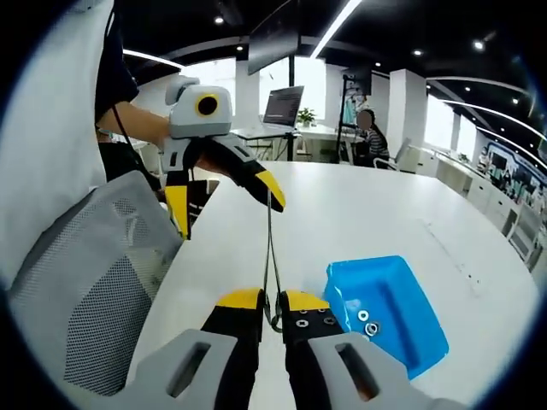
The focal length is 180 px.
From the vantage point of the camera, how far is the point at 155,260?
0.259 m

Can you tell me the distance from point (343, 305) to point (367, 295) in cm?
8.8

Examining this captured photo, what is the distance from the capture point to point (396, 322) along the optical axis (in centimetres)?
16.4

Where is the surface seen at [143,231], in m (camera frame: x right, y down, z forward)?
(-0.226, 0.040, 0.250)

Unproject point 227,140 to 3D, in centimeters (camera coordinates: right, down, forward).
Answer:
(-5.9, -8.7, 21.3)

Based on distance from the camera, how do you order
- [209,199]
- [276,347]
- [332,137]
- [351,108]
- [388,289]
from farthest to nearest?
[332,137]
[351,108]
[209,199]
[388,289]
[276,347]

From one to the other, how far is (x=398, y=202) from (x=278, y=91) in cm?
86.5

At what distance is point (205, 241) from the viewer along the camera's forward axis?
31.2 cm

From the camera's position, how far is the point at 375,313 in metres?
0.184

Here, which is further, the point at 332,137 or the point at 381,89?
the point at 381,89

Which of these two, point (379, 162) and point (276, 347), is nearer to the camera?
point (276, 347)

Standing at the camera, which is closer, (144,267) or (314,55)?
(144,267)

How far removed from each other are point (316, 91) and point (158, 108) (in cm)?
435.9

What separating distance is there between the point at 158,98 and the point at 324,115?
465.8 cm

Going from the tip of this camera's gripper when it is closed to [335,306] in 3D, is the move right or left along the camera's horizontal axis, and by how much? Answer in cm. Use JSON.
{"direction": "right", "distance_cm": 6.5}

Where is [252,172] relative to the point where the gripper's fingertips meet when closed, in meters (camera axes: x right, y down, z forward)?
(-0.028, -0.102, 0.068)

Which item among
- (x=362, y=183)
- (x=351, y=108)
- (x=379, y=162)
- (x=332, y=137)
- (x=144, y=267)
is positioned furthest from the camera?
(x=332, y=137)

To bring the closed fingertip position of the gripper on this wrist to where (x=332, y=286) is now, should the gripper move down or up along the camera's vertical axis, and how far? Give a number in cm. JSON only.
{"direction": "down", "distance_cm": 2.9}

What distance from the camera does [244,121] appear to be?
4.206 m

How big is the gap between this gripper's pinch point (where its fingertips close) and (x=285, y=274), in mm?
135

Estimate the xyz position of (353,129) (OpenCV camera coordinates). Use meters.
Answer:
(0.949, -0.955, 1.877)

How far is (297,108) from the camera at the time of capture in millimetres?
768

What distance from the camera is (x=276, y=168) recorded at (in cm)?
68.3

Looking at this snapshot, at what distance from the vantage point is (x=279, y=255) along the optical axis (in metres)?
0.290

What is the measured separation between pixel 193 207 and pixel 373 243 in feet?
2.696

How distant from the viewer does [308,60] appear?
3.281 m

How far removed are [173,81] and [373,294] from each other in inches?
15.20
